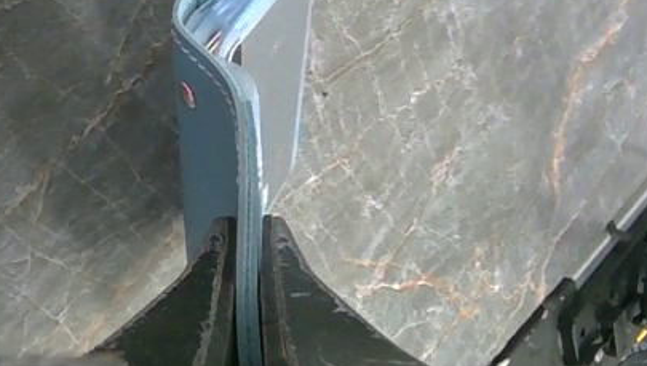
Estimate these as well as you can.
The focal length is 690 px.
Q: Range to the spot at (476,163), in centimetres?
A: 35.4 cm
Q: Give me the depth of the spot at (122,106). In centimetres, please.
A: 21.1 cm
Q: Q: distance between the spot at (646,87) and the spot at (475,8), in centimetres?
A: 20.8 cm
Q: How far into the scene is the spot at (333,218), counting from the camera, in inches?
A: 11.2 in
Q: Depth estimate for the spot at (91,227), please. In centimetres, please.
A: 21.0 cm
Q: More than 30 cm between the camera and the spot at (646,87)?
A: yep
